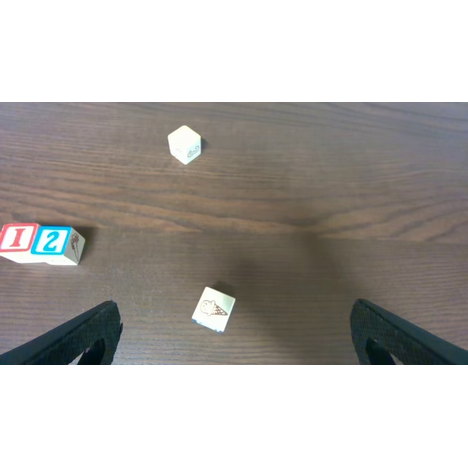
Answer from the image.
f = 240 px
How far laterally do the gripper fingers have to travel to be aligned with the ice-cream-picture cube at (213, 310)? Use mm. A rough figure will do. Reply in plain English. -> Lining my fingers up with the ice-cream-picture cube at (213, 310) takes a sideways move of 17 mm left.
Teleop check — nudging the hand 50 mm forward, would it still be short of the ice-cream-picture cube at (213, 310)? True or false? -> true
